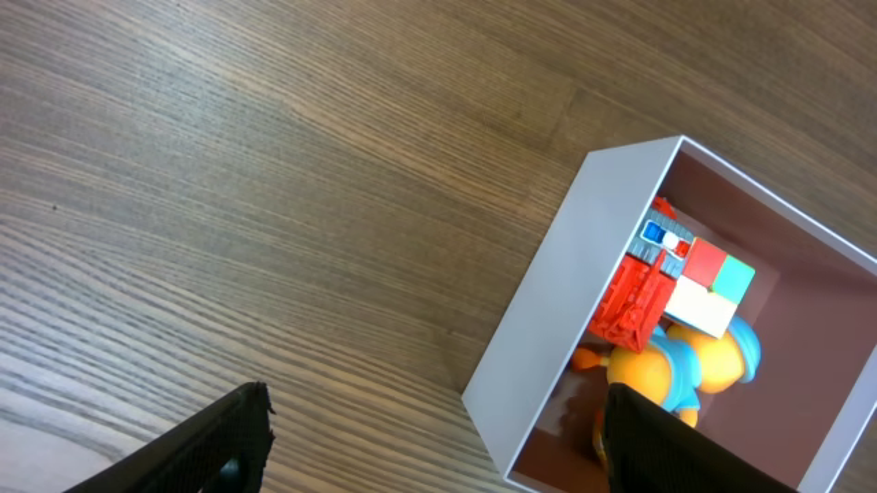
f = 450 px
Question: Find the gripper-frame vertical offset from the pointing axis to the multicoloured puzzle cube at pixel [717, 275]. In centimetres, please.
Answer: down 6.1

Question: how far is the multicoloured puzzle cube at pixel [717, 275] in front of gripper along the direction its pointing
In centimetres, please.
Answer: 16.2

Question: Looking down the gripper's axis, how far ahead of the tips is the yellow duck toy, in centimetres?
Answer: 14.5

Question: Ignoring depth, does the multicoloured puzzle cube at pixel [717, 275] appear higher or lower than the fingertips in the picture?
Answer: higher

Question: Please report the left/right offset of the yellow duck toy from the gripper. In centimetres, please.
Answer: right 15.4

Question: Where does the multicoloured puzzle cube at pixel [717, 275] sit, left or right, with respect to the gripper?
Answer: right

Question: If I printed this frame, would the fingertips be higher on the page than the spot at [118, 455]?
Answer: yes

